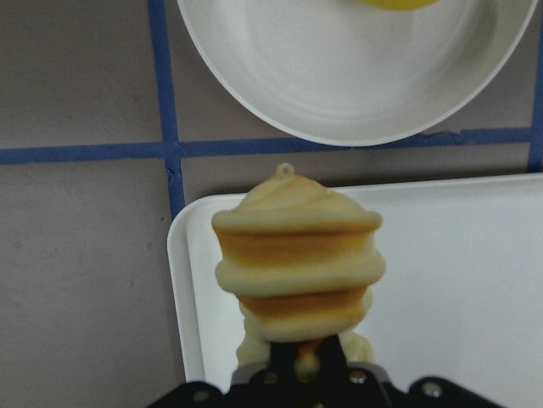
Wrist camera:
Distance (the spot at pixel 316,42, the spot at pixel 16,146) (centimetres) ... 20
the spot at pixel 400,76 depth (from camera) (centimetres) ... 24
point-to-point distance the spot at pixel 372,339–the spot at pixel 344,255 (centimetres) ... 18
